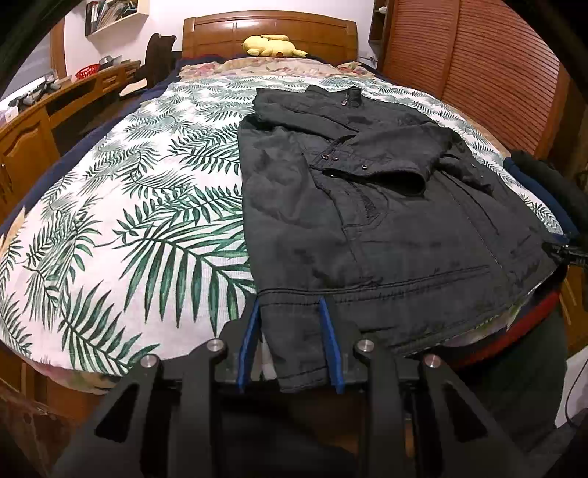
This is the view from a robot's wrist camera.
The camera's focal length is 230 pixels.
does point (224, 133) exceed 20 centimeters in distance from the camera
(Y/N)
Y
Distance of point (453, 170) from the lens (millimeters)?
About 286 millimeters from the camera.
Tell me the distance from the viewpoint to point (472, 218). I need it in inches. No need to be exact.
The camera is 8 inches from point (472, 218).
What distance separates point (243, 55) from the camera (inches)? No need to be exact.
Somewhere near 46 inches.
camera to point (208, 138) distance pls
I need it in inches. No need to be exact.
Roughly 13 inches from the viewpoint.
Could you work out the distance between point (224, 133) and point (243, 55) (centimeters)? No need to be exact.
Roughly 146 centimeters.
